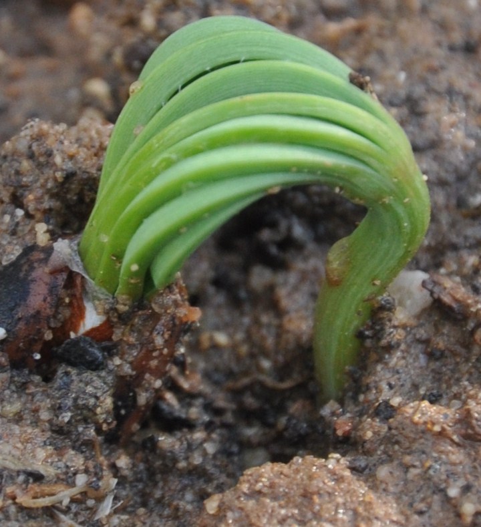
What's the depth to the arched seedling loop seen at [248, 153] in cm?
6.5 cm
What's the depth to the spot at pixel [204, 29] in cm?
7.2 cm
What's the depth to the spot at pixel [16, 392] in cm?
7.7 cm
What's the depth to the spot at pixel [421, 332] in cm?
8.2 cm
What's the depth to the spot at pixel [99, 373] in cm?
7.8 cm
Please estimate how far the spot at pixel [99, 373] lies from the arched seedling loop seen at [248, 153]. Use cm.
2.2 cm
